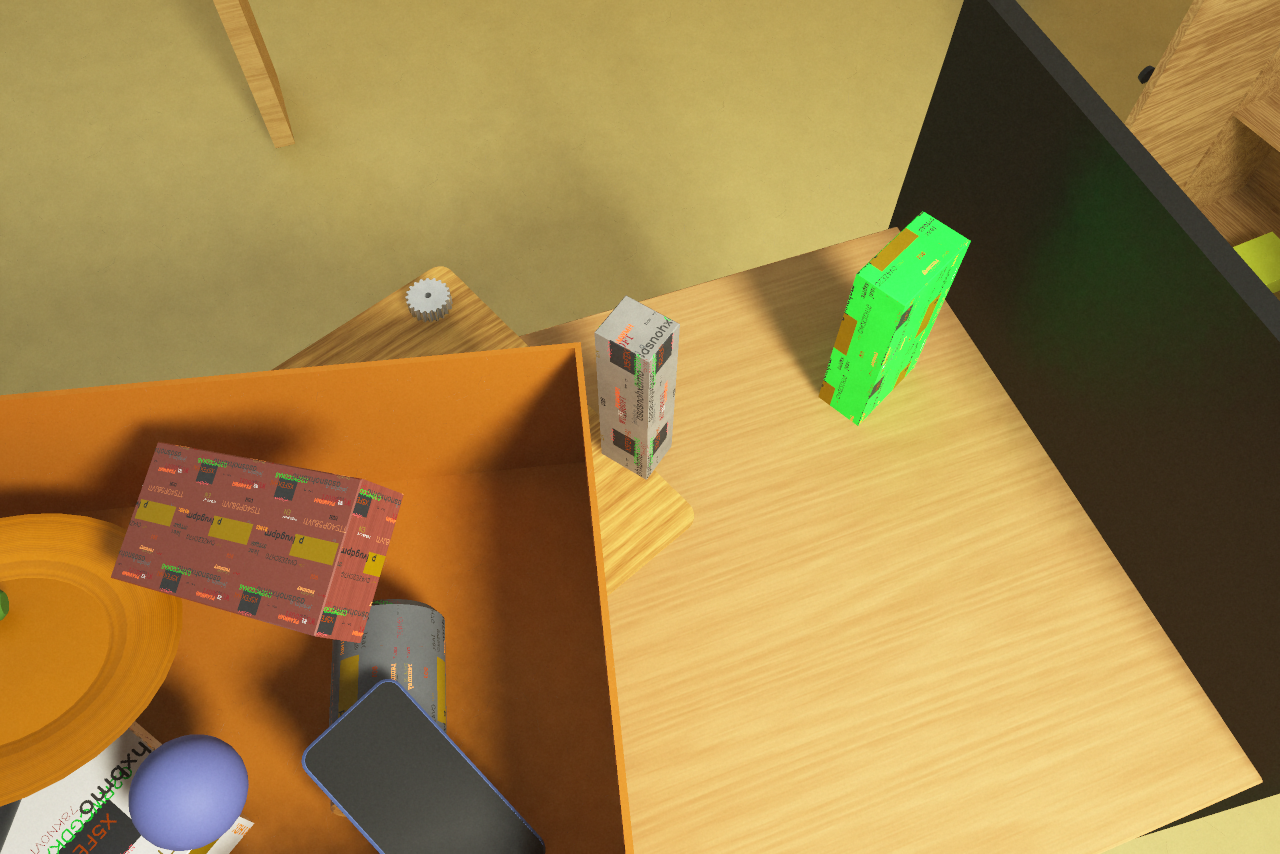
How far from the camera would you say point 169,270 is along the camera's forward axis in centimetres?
187.4

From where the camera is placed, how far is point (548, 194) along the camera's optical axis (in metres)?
1.980

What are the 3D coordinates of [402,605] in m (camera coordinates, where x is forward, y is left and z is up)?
(0.674, 0.165, -0.124)

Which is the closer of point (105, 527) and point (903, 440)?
point (105, 527)

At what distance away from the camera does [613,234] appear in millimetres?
1927

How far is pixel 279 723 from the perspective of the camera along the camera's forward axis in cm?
70.7

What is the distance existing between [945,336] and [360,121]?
1589mm

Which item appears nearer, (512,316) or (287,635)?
(287,635)

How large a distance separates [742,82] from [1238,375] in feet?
5.635

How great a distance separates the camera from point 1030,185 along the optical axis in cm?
74.4

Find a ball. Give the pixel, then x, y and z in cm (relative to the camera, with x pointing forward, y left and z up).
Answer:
(188, 792), at (56.8, 26.5, -21.4)

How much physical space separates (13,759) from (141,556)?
0.131 metres

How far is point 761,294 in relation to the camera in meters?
0.916

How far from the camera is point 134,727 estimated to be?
67.0 centimetres

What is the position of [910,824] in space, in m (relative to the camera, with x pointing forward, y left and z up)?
(0.680, -0.190, -0.279)

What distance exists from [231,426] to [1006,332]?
632 millimetres

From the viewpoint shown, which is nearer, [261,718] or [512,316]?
[261,718]

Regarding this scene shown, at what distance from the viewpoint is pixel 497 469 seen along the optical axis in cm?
81.1
